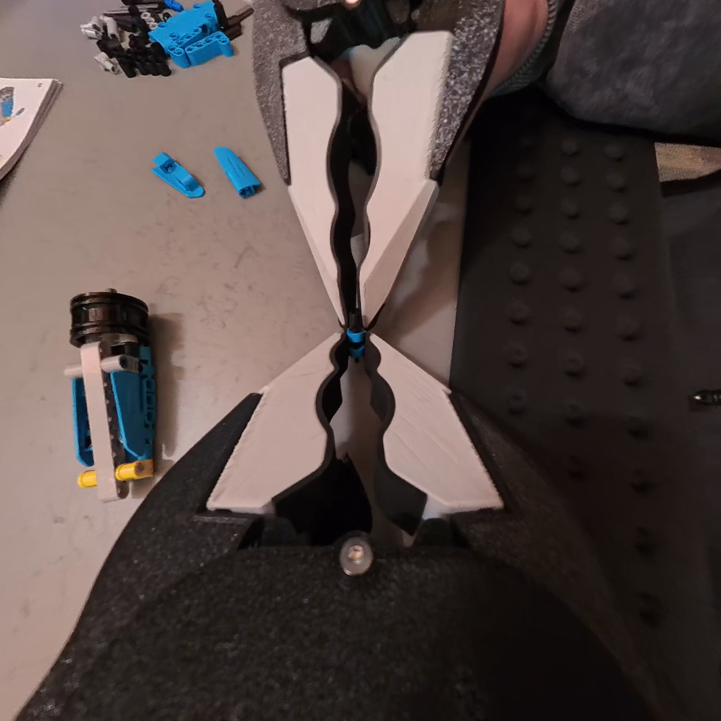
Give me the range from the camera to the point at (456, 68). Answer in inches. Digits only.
3.7
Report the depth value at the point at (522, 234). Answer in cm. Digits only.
15.6
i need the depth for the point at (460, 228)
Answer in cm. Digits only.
18.0
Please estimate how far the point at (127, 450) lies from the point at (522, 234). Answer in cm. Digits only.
21.5
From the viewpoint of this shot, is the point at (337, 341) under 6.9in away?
Yes.
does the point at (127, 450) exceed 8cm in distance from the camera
Yes.
